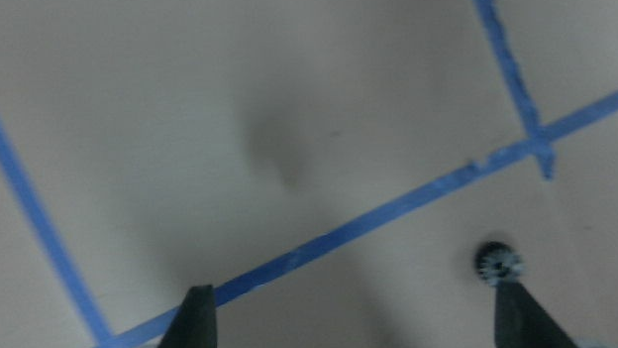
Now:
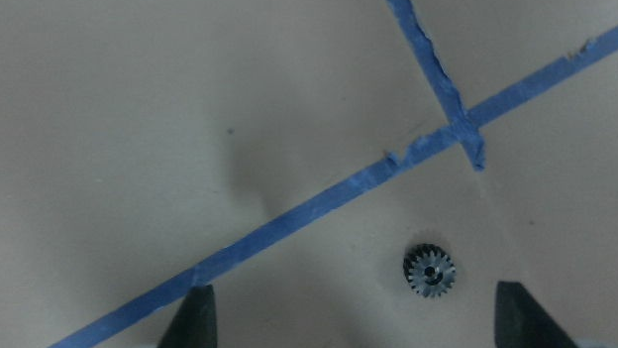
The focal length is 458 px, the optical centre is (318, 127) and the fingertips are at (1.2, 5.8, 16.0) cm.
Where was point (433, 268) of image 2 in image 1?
[501, 263]
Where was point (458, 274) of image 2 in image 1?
[522, 269]
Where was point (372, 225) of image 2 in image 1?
[451, 223]
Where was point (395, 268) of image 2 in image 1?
[467, 261]
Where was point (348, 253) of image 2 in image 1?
[426, 246]
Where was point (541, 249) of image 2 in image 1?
[595, 251]
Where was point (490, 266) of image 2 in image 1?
[550, 264]
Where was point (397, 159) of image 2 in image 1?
[478, 166]
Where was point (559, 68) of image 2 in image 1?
out of view
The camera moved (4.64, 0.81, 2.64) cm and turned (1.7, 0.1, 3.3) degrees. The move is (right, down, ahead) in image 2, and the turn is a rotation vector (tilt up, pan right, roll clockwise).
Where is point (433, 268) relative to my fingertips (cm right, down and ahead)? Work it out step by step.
Match in image 1: (501, 263)
Lens distortion: small
Without the rotation = (501, 263) rotated by (-1.7, -0.1, -3.3) degrees = (510, 267)
Disparity in x = 510 - 433 = 77 px
Pixels from centre = 510 - 318 = 192 px
Depth = (focal length · move right - pixels from centre · move ahead) / disparity = (458 · 4.64 - 192 · 2.64) / 77 = (2125.12 - 506.88) / 77 = 1618.24 / 77 = 21.0 cm
Right of the camera = (x - centre x) · depth / focal length = (433 - 318) · 21.0 / 458 = 5.3 cm
Down from the camera = (y - centre y) · depth / focal length = (268 - 127) · 21.0 / 458 = 6.5 cm
Offset = (right, down, depth) - fingertips = (5.3, 6.5, 21.0) - (1.2, 5.8, 16.0) = (4.1, 0.7, 5.0) cm
If I closed now, would that point be between the fingertips? no
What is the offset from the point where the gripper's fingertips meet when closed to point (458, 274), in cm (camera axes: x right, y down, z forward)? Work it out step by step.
Match in image 1: (522, 269)
Lens distortion: small
Without the rotation = (522, 269) rotated by (-1.7, -0.1, -3.3) degrees = (531, 272)
Disparity in x = 531 - 458 = 73 px
Pixels from centre = 531 - 318 = 213 px
Depth = (focal length · move right - pixels from centre · move ahead) / disparity = (458 · 4.64 - 213 · 2.64) / 73 = (2125.12 - 562.32) / 73 = 1562.8 / 73 = 21.4 cm
Right of the camera = (x - centre x) · depth / focal length = (458 - 318) · 21.4 / 458 = 6.5 cm
Down from the camera = (y - centre y) · depth / focal length = (274 - 127) · 21.4 / 458 = 6.9 cm
Offset = (right, down, depth) - fingertips = (6.5, 6.9, 21.4) - (1.2, 5.8, 16.0) = (5.3, 1.1, 5.4) cm
If I closed now, would that point be between the fingertips? no
